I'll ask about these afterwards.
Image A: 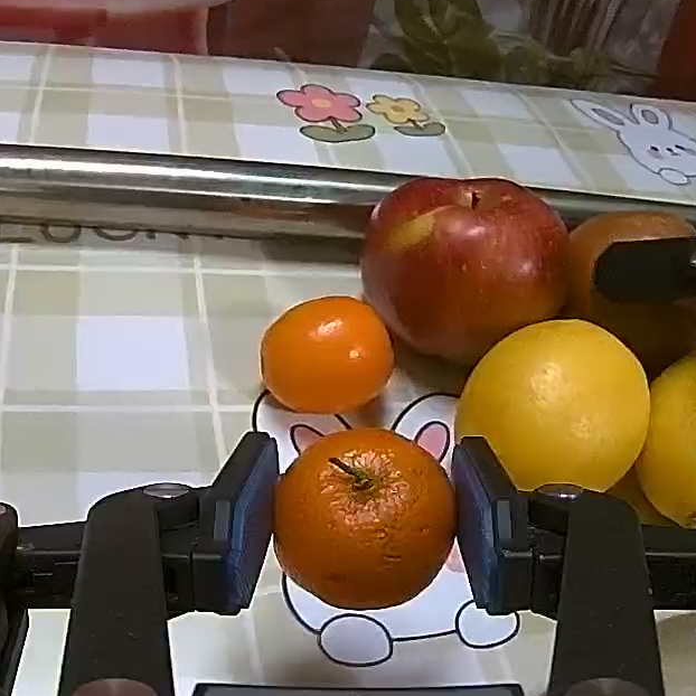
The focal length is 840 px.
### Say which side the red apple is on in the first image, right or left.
right

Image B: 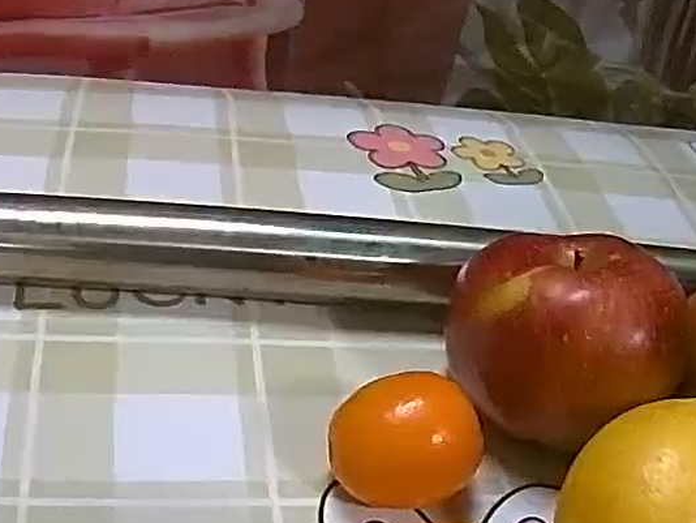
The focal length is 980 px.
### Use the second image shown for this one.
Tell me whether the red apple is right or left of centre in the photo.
right

